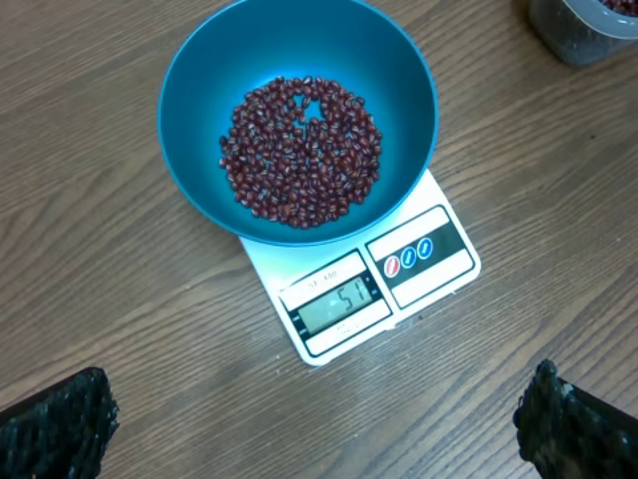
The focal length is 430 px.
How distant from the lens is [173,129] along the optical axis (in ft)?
0.883

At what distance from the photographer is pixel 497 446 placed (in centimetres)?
31.1

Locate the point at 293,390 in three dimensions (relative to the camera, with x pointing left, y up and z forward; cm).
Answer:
(1.9, -11.2, 32.0)

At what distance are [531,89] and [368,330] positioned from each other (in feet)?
0.827

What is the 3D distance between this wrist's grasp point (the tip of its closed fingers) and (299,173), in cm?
23.1

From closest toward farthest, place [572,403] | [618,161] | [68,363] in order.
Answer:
1. [572,403]
2. [68,363]
3. [618,161]

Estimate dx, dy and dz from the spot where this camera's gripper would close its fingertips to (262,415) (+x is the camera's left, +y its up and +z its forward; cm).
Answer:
(4.2, -9.5, 22.1)

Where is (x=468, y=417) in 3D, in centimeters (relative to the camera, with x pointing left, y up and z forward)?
(-11.0, -13.1, 31.5)

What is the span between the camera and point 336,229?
0.971ft

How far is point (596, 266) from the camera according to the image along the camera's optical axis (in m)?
0.338

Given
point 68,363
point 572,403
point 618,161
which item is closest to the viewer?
point 572,403

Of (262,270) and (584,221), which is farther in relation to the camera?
(584,221)

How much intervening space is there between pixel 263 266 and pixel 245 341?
6.0cm

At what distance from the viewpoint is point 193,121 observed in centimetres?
29.3

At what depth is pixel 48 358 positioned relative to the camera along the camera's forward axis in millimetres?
326

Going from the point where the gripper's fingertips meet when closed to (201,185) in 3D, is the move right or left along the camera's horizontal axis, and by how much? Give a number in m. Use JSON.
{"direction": "left", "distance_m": 0.077}

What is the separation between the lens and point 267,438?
0.313m

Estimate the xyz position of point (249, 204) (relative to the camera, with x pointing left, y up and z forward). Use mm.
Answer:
(49, 25, 306)

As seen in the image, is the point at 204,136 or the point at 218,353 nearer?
the point at 204,136

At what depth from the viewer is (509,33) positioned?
0.383 meters

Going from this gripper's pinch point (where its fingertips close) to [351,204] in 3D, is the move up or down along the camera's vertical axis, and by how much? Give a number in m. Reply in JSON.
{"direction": "up", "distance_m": 0.059}

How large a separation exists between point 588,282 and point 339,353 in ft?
0.671

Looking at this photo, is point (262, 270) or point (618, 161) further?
point (618, 161)

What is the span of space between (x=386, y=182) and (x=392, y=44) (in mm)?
90

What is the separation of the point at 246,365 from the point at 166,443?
0.259ft

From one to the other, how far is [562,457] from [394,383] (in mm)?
246

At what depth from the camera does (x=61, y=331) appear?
0.331m
